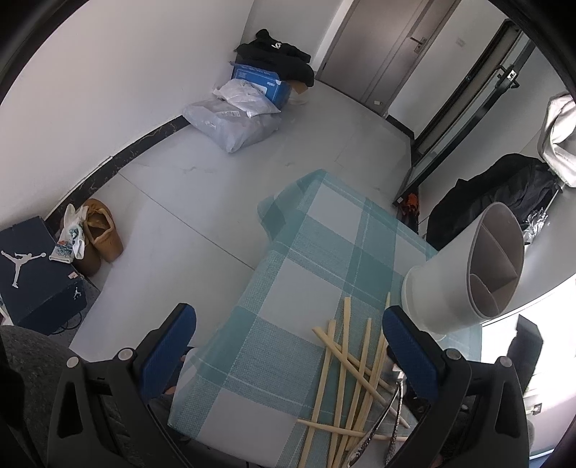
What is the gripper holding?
It doesn't appear to be holding anything, as its blue-tipped fingers are spread apart.

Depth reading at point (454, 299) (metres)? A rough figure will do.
0.18

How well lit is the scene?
The room is brightly and fairly evenly lit, so most objects are easy to see.

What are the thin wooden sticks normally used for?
They look like chopsticks, which are normally used for picking up and eating food.

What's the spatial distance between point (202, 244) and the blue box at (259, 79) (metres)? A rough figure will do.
0.89

